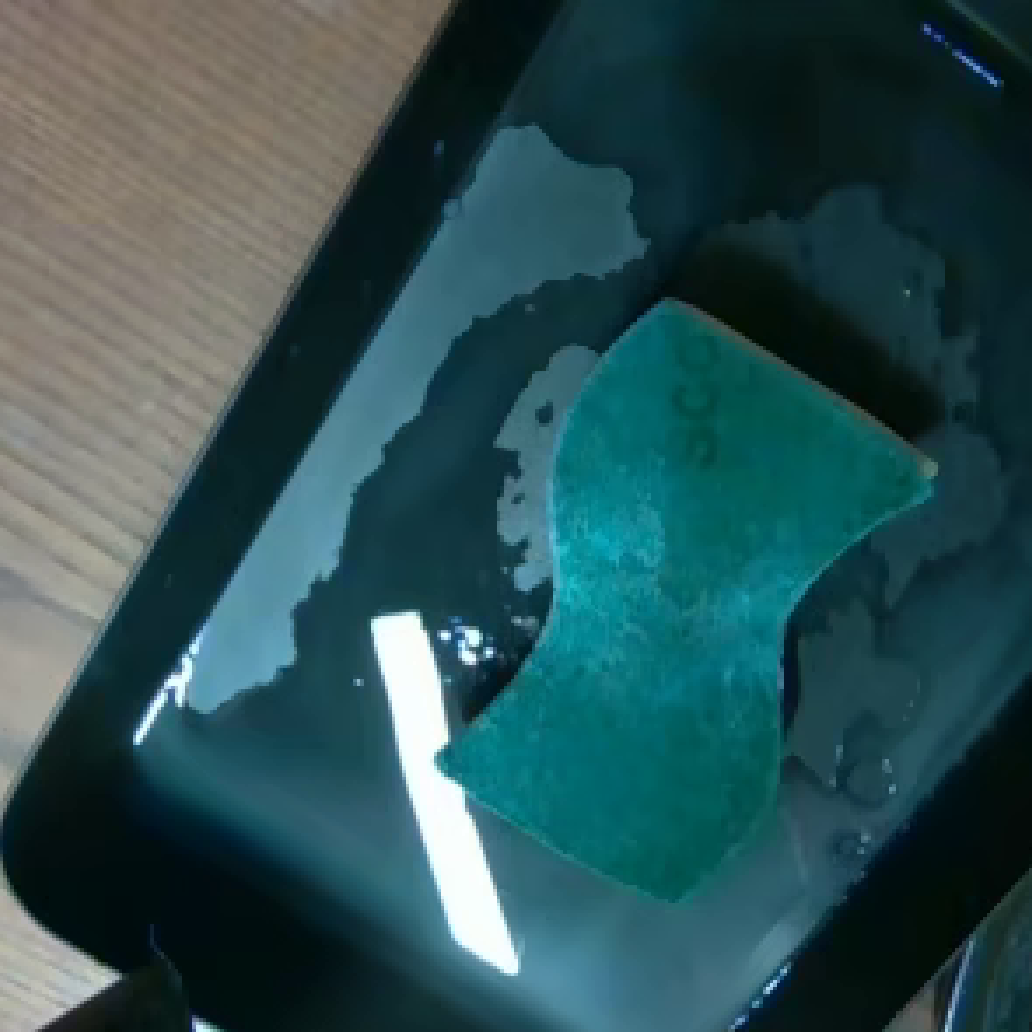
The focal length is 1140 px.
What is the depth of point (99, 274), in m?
0.249
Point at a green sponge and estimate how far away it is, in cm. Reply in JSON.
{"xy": [729, 474], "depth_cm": 22.3}
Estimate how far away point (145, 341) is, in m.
0.253
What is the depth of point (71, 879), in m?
0.258
